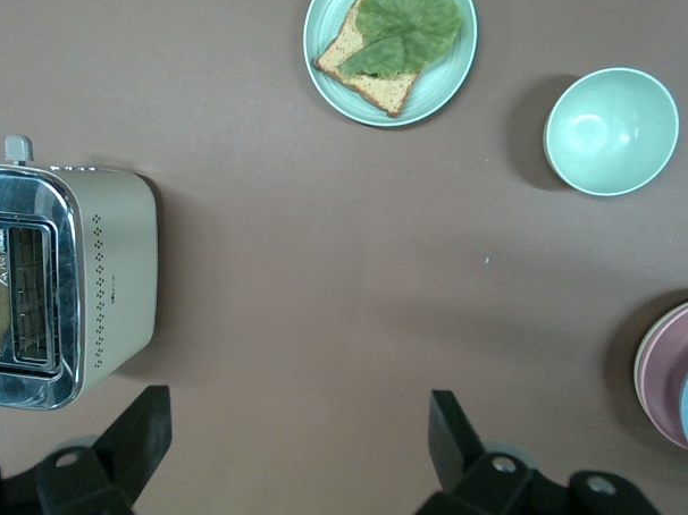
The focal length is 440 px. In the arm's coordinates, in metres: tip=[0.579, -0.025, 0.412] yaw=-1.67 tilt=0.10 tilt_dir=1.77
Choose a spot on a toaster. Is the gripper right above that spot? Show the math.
Toaster: at (65, 283)
Going straight down, the gripper lands at: (351, 257)
Error right in the image: about -0.272 m
Error up in the image: about 0.001 m
Image right, in the arm's axes = (cos(yaw), sin(yaw)) = (cos(-1.67), sin(-1.67)) = (-0.099, -0.995)
Image up, in the arm's axes = (-sin(yaw), cos(yaw)) = (0.995, -0.099)
Move = error right * image right + error up * image up = -0.272 * (-0.099, -0.995) + 0.001 * (0.995, -0.099) = (0.028, 0.271) m
Goal = tip + move = (0.579, -0.025) + (0.028, 0.271) = (0.607, 0.246) m
Length of the move = sqrt(0.028^2 + 0.271^2) = 0.272 m
Lined up (within 0.02 m)? 0.272 >= 0.02, so no
